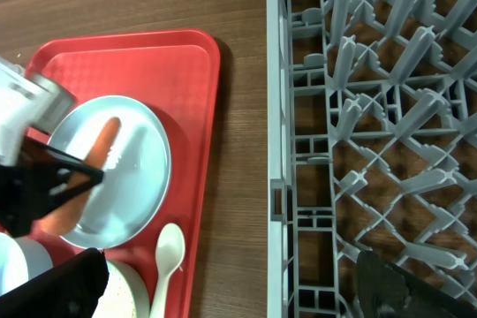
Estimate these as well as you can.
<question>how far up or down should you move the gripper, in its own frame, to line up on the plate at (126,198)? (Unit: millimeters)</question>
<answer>Down: 114 mm</answer>
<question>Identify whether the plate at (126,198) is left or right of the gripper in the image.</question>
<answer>Left</answer>
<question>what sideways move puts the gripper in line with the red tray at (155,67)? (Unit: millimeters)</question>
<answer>Left: 96 mm</answer>
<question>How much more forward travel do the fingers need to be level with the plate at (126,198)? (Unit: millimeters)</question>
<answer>218 mm</answer>
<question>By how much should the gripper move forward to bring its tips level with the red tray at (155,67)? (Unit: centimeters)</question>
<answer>31.3 cm</answer>
